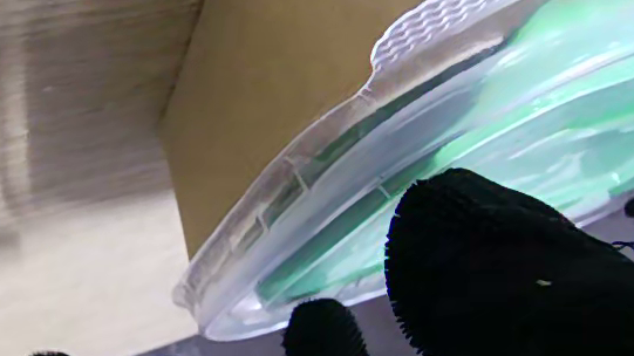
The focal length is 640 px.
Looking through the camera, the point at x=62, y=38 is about 11.6 centimeters away.
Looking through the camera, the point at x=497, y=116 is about 9.7 centimeters away.
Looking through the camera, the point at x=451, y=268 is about 8.4 centimeters away.
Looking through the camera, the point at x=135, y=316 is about 31.3 centimeters away.
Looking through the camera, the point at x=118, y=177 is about 17.5 centimeters away.
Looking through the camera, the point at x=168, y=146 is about 15.5 centimeters away.
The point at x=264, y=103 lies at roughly 11.0 centimeters from the camera.
